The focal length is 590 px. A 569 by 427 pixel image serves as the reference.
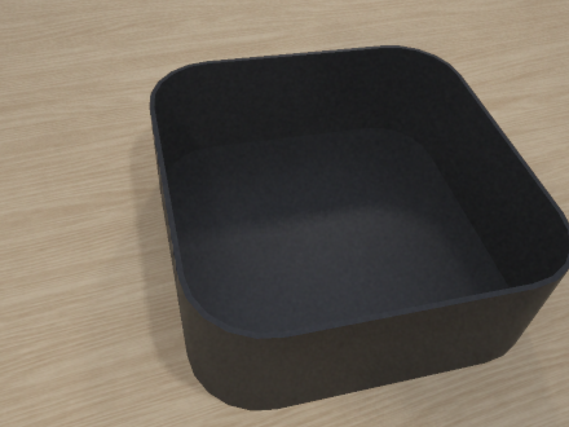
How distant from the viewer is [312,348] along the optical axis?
0.292 m

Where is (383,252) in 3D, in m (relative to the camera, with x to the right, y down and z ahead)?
(0.070, 0.028, 0.415)

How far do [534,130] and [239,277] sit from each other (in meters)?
0.306

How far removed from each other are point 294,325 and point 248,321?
29 millimetres

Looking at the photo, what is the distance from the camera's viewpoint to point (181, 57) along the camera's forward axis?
0.559m

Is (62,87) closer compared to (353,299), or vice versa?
(353,299)

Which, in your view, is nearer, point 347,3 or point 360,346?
point 360,346

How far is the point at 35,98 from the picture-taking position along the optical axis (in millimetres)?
505

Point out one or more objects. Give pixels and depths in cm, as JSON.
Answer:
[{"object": "bin", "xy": [345, 223], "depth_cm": 43.1}]

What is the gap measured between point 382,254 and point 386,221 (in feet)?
0.101

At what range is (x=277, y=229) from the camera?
1.386 ft

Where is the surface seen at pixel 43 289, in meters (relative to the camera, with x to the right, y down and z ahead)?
(-0.155, 0.049, 0.380)

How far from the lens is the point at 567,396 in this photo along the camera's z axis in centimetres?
35.5

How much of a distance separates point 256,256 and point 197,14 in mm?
321

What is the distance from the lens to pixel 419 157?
48.4 centimetres

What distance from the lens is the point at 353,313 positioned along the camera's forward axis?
38.0 centimetres

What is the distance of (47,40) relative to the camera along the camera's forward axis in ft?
1.847
